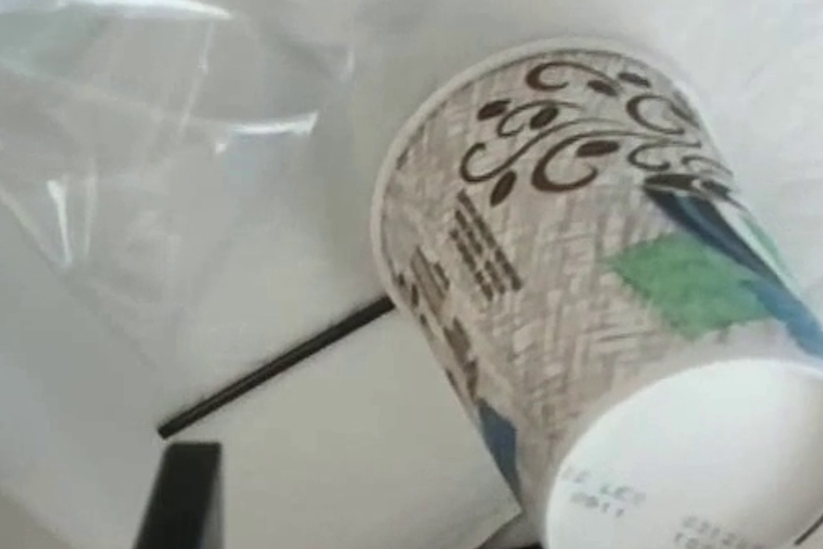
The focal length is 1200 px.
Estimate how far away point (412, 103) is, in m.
0.288
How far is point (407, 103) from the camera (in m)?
0.288
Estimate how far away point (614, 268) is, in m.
0.223
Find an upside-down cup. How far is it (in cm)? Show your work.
Location: (601, 254)
Edges: (477, 420), (770, 244)
Span in pixels = sqrt((770 - 477)^2 + (420 - 244)^2) = 342 px
Actual span ≈ 6.6 cm
Distance from the camera = focal length * actual span / span in pixels = 1200 * 6.6 / 342 = 23.2 cm
